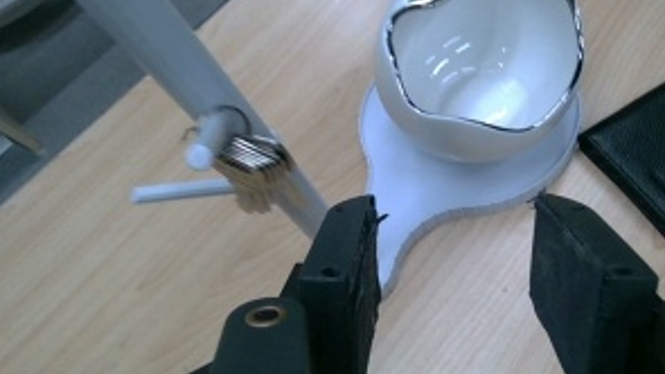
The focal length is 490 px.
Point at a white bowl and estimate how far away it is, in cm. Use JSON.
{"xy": [481, 50], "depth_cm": 37.2}
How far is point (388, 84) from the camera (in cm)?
29.4
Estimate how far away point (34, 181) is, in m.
0.44
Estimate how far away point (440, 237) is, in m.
0.34
